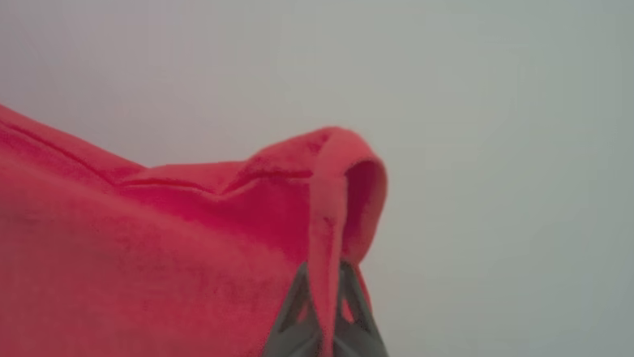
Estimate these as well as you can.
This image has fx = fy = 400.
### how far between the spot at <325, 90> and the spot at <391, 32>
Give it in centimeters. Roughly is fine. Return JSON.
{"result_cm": 4}

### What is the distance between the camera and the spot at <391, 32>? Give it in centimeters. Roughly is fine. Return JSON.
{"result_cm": 17}

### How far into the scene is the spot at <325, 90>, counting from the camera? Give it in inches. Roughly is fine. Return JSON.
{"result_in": 7}

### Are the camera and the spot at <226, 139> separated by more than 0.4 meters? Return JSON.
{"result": false}

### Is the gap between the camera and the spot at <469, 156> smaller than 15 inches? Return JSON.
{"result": true}

